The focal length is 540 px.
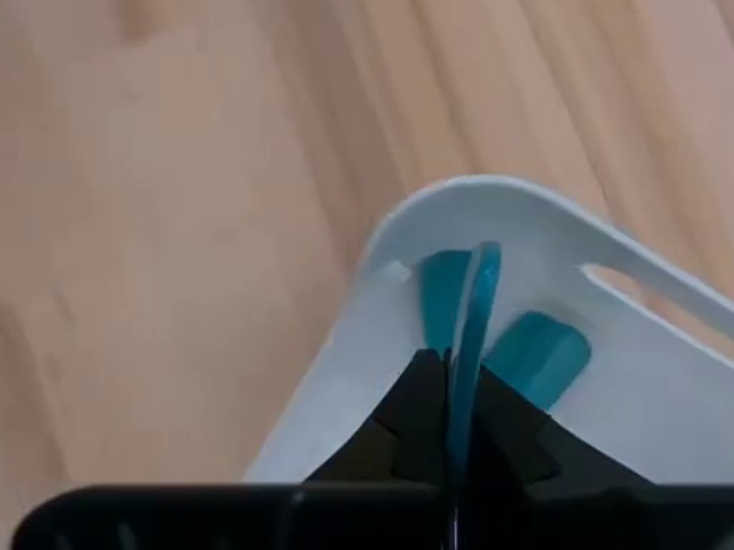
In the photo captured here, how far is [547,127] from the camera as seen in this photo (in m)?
0.173

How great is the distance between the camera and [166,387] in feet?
0.593

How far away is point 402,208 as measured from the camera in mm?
174

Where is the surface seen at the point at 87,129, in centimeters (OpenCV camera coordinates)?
(-9.2, -4.8, 18.4)

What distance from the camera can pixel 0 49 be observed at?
18.6 centimetres

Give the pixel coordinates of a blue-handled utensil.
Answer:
(470, 331)

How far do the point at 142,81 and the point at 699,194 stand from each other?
0.187 metres

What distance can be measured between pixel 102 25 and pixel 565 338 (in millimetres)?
183

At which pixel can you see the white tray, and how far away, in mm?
(667,331), 172 mm

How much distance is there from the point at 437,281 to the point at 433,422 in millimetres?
102

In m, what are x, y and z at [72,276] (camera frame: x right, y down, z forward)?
(-0.097, 0.001, 0.184)

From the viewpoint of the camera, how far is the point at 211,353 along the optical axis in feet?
0.590

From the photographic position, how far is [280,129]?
0.588 ft

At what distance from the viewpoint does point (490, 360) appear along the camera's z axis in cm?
16.9

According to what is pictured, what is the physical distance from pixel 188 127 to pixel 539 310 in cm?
12.9

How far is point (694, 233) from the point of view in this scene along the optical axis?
0.557 feet
